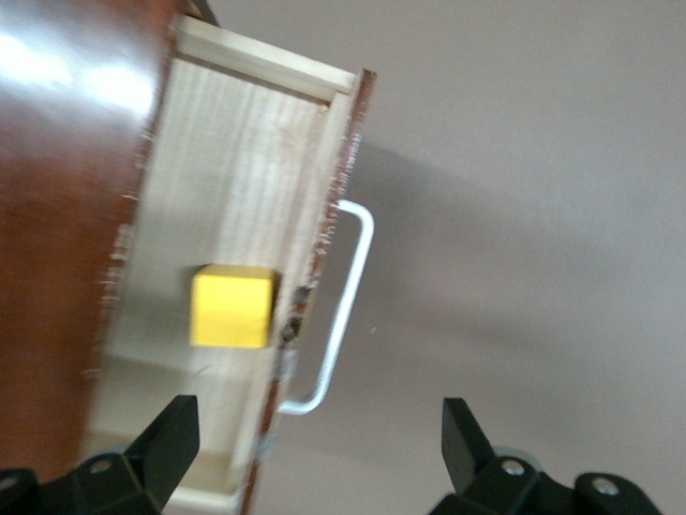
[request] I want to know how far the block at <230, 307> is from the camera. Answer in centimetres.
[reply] Roughly 28.2 cm
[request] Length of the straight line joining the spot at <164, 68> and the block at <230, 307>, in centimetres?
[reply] Roughly 14.9 cm
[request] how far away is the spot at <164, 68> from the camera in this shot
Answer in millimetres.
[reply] Roughly 222 mm
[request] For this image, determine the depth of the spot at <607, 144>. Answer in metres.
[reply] Roughly 0.467 m
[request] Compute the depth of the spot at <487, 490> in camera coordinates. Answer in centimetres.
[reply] Roughly 9.5 cm
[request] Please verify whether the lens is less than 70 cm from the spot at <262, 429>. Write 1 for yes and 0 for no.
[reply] 1
